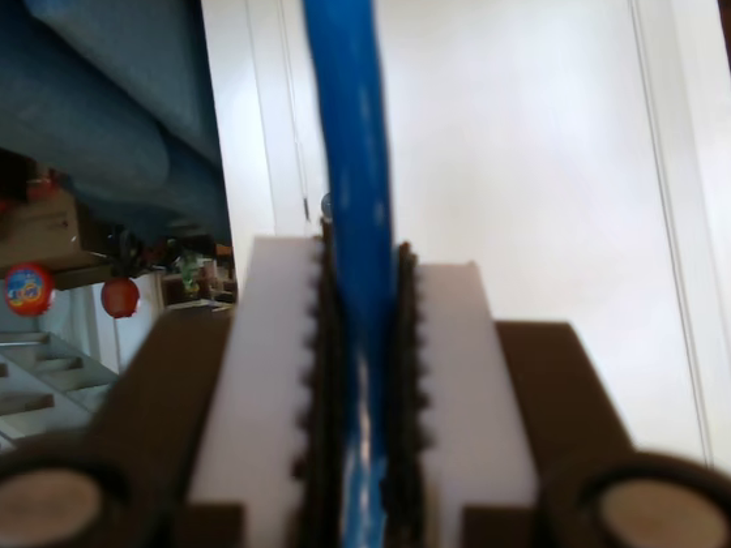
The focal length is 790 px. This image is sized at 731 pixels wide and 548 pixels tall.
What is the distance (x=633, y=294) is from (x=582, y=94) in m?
0.43

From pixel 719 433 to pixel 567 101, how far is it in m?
0.75

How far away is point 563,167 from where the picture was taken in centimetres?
165.7

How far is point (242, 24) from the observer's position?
1.77 meters

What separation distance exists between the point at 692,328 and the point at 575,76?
57.1 centimetres

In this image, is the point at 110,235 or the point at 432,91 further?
the point at 110,235

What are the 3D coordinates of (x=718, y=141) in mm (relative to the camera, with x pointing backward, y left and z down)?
(-1607, -715, -268)

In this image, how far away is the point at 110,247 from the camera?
141.36 inches

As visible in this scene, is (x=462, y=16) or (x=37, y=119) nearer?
(x=37, y=119)

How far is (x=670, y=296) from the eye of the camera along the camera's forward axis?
1.62 metres

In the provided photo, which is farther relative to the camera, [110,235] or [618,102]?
[110,235]

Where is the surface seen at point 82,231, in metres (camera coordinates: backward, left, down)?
(-3.378, 1.178, -0.177)

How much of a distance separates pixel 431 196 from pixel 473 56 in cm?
30.4

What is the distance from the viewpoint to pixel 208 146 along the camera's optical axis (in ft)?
5.72

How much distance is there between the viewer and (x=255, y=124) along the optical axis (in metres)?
1.78

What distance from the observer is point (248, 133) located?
177.9 cm

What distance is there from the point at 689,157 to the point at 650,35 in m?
0.26

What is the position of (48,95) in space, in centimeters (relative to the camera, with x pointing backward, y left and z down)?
(-111.4, 43.3, -24.4)

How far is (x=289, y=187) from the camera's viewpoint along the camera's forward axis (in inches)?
70.13

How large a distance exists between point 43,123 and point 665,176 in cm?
116.9

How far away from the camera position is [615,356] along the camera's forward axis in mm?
1641

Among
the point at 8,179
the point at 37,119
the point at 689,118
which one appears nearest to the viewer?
the point at 37,119

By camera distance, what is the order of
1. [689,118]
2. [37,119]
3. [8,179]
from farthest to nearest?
[8,179] > [689,118] > [37,119]
